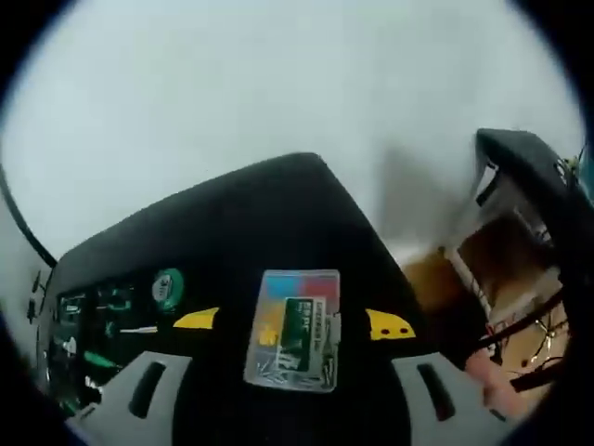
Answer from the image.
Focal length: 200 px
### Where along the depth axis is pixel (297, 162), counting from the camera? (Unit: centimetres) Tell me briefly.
Close to 35.8 cm.

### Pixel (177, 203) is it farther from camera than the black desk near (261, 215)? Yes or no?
yes

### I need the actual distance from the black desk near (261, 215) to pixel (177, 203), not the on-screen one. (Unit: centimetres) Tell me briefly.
Around 20.2 cm.

